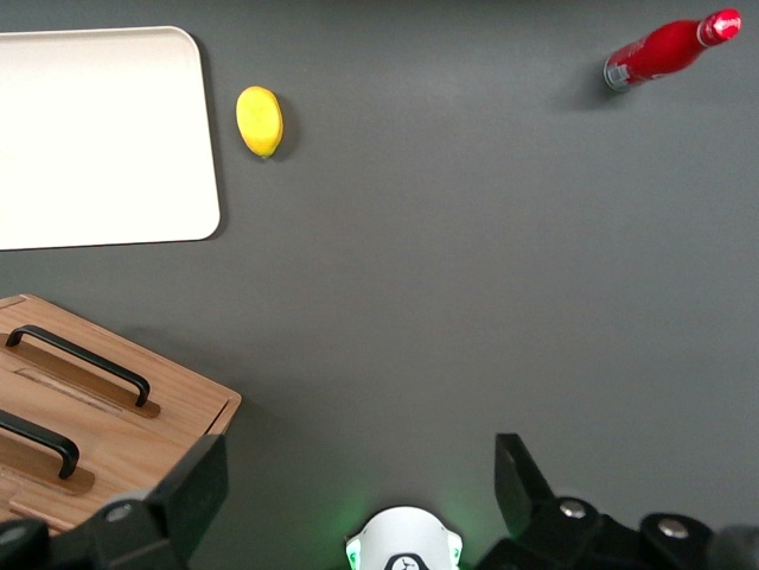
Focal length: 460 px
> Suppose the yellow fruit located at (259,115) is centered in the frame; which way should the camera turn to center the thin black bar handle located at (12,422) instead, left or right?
Left
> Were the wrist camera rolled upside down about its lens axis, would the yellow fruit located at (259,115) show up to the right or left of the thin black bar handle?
Left
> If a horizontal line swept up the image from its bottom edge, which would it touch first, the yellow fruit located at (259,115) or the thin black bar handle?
The thin black bar handle
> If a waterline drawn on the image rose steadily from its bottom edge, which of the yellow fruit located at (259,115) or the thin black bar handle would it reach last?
The yellow fruit
